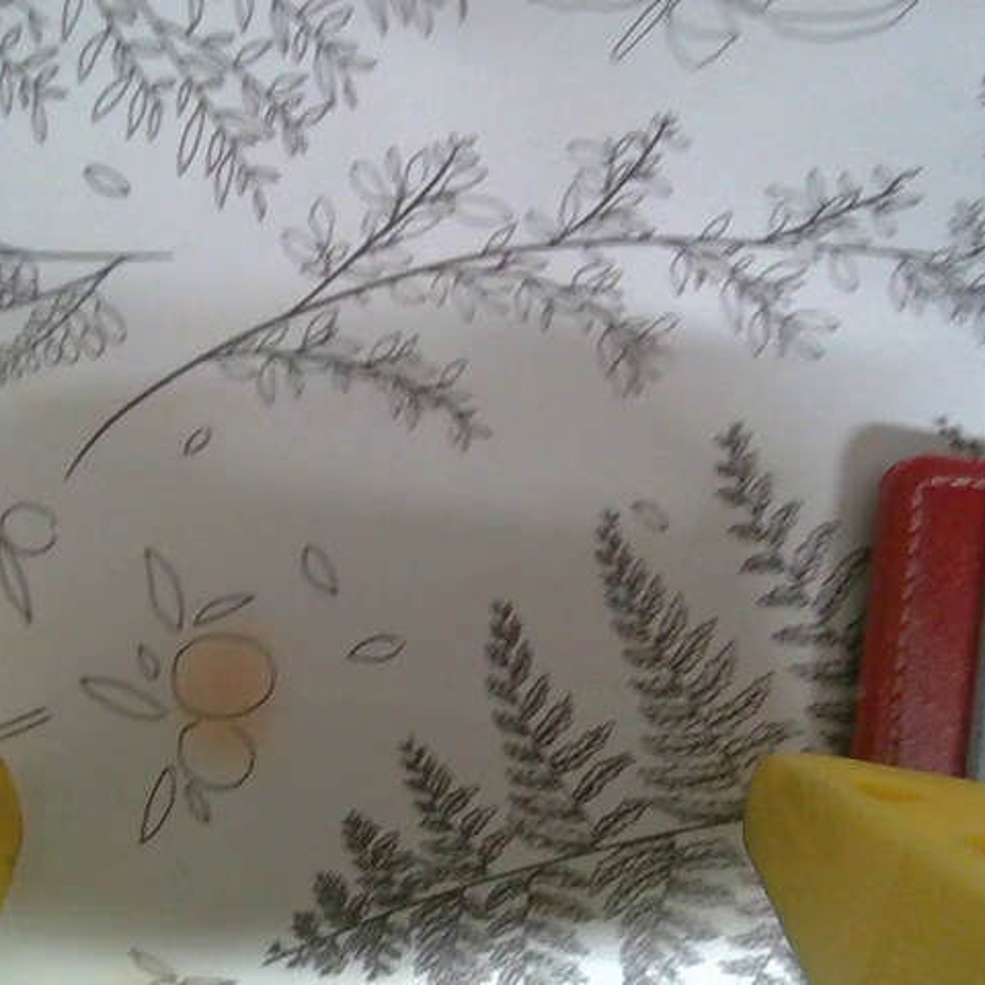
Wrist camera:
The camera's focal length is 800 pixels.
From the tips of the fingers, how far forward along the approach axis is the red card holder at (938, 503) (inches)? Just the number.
0.7

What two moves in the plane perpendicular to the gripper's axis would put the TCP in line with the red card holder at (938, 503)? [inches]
right 2.6, up 1.1

